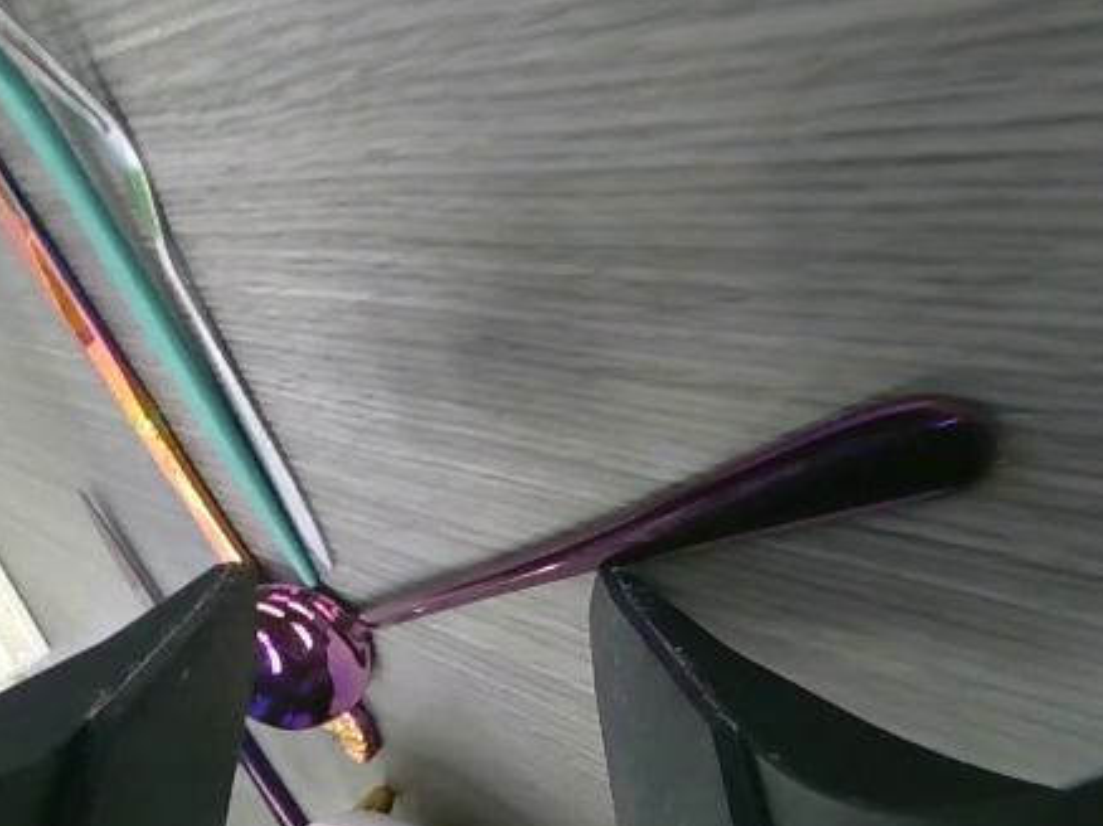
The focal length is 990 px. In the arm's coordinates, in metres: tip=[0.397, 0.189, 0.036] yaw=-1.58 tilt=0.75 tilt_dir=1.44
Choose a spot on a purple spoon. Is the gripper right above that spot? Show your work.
Purple spoon: at (905, 449)
Where the gripper would land: (504, 507)
Error right in the picture ~ 0.051 m
Error up in the picture ~ 0.048 m
Picture right, in the arm's axes = (cos(yaw), sin(yaw)) = (cos(-1.58), sin(-1.58)) = (-0.009, -1.000)
Picture up, in the arm's axes = (-sin(yaw), cos(yaw)) = (1.000, -0.009)
Move = error right * picture right + error up * picture up = 0.051 * (-0.009, -1.000) + 0.048 * (1.000, -0.009) = (0.048, -0.051) m
Target = tip + move = (0.397, 0.189) + (0.048, -0.051) = (0.445, 0.138) m
Distance to move = sqrt(0.048**2 + (-0.051)**2) = 0.070 m
Lined up (within 0.02 m)? 0.070 >= 0.02, so no
